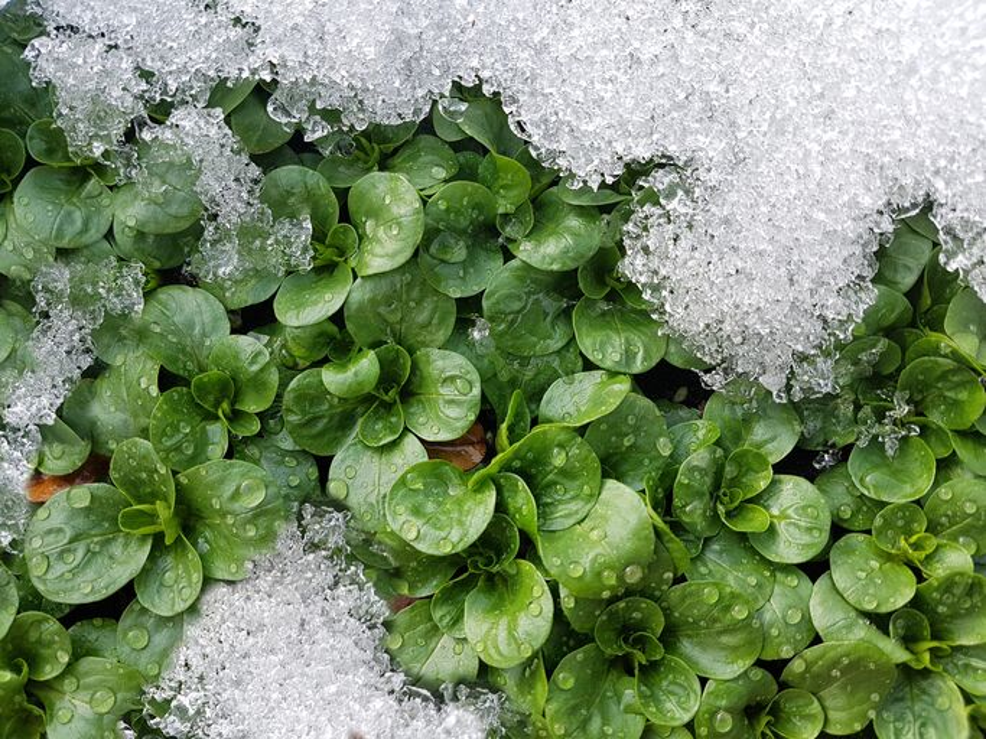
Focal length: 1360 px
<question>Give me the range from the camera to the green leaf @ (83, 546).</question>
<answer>approximately 0.288 m</answer>
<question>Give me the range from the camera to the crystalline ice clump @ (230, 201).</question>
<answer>approximately 0.292 m</answer>
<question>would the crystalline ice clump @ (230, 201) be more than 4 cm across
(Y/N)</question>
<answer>N</answer>
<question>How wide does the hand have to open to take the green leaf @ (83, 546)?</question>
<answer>approximately 0.024 m</answer>
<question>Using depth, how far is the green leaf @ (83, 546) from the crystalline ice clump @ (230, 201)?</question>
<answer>approximately 0.080 m</answer>
